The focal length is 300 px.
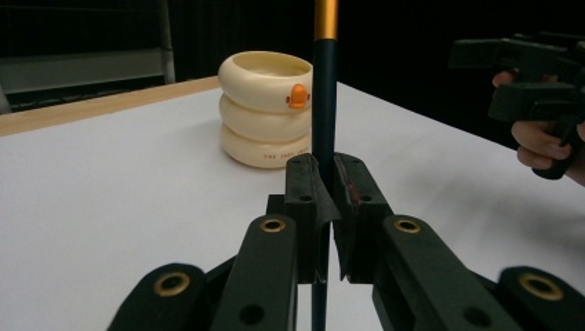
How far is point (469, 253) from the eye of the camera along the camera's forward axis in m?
0.26

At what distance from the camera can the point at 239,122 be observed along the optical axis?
0.946ft

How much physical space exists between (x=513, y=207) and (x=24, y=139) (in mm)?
525

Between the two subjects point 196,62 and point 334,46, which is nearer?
point 334,46

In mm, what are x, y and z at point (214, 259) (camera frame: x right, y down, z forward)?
(-58, 69, 220)

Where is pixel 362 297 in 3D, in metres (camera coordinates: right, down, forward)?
(0.049, 0.093, 0.211)

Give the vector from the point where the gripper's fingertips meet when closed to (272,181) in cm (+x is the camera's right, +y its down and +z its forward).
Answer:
(-3.0, 0.8, 19.1)

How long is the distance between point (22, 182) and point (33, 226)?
0.06 metres

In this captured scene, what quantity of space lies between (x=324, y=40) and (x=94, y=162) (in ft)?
0.96

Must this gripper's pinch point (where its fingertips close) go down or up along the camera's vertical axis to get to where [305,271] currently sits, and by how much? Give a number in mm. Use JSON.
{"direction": "down", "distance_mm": 19}

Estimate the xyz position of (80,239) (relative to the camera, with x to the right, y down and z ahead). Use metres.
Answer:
(-0.156, 0.054, 0.218)

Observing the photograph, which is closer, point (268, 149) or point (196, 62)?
point (268, 149)

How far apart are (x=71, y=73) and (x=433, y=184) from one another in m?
1.71

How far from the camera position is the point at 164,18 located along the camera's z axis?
156.7 centimetres

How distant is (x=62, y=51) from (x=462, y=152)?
170.4 cm

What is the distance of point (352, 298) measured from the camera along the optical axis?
0.21 metres

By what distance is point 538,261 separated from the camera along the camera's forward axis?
26.2cm

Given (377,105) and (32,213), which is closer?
(32,213)

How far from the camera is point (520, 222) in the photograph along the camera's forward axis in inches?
11.94

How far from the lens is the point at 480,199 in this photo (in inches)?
12.93

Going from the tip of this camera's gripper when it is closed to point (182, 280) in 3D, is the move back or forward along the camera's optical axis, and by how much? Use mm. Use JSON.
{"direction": "back", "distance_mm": 58}

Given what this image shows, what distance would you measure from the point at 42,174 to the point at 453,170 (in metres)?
0.44

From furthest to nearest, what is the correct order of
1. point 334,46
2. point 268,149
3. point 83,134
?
point 83,134
point 268,149
point 334,46

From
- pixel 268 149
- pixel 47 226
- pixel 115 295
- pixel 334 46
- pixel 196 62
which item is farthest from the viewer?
pixel 196 62

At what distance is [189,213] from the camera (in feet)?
0.83

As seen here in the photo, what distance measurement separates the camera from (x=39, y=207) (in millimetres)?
237

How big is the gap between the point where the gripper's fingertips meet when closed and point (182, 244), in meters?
0.15
